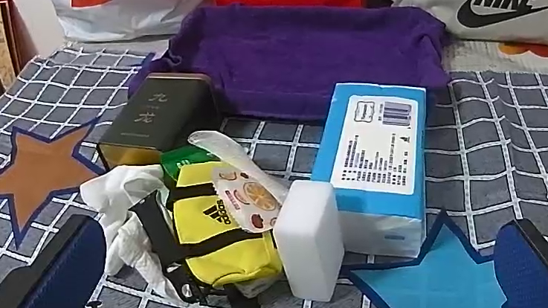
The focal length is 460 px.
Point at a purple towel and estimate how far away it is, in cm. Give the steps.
Pixel: (273, 60)
Endpoints: (148, 61), (442, 65)
Apparent size = √((442 − 148)² + (65 − 61)²) = 294 px
Real size ≈ 35.7 cm
Distance from the camera = focal length × real size / apparent size = 460 × 35.7 / 294 = 55.9 cm
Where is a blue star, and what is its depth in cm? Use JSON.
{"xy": [442, 302], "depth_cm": 30.3}
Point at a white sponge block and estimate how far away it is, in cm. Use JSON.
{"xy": [310, 225], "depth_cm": 27.8}
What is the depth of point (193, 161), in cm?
37.5
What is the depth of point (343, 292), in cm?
32.1
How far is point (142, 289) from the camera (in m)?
0.33
